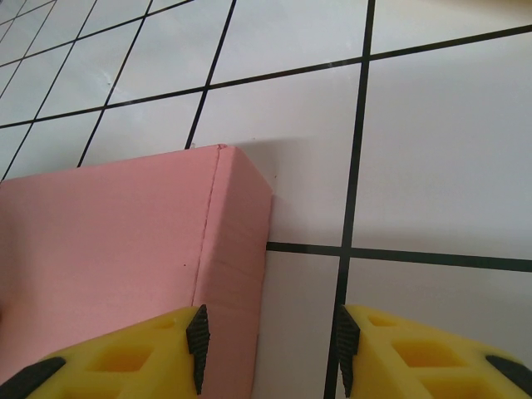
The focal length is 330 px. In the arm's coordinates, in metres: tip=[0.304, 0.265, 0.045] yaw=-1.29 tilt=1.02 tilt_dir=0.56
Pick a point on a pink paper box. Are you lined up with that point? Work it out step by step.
Pink paper box: at (111, 245)
Spot straight below the gripper: (314, 336)
Error right in the picture ≈ -0.068 m
Error up in the picture ≈ 0.034 m
Picture right, in the arm's axes = (cos(yaw), sin(yaw)) = (cos(-1.29), sin(-1.29)) = (0.277, -0.961)
Picture up, in the arm's axes = (-sin(yaw), cos(yaw)) = (0.961, 0.277)
Move = error right * picture right + error up * picture up = -0.068 * (0.277, -0.961) + 0.034 * (0.961, 0.277) = (0.014, 0.075) m
New position = tip + move = (0.304, 0.265) + (0.014, 0.075) = (0.318, 0.340) m
Distance to move = sqrt(0.014^2 + 0.075^2) = 0.076 m
Lined up (within 0.02 m)? 0.076 >= 0.02, so no
